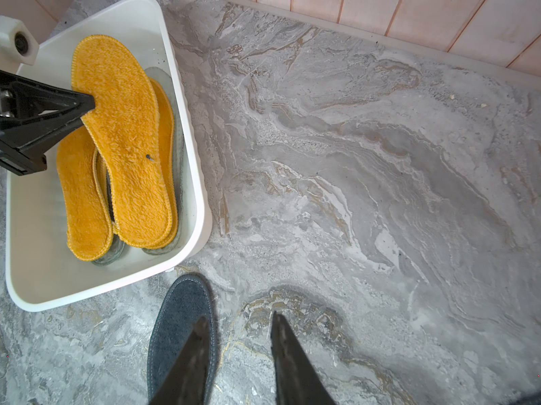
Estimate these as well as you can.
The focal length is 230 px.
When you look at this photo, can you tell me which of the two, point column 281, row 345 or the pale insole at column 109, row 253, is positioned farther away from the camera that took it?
the pale insole at column 109, row 253
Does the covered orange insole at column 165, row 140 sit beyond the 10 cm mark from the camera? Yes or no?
yes
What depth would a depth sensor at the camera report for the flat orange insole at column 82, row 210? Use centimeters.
26.6 cm
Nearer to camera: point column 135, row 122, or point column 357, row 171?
point column 135, row 122
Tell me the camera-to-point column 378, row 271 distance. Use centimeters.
25.7 cm
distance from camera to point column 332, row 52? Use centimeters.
31.8 cm
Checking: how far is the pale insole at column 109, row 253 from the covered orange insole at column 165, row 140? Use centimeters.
15.5 cm
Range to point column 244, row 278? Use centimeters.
26.8 cm
